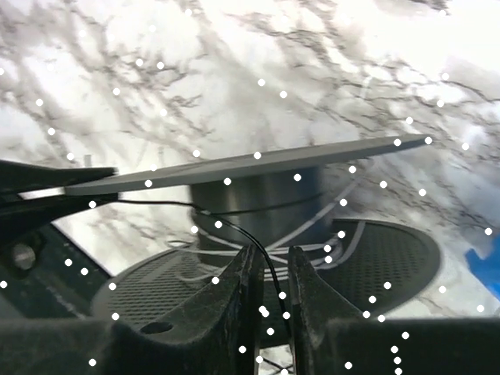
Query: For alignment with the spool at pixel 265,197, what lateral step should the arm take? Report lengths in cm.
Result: 0.7 left
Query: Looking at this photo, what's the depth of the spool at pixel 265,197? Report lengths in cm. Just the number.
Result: 20.0
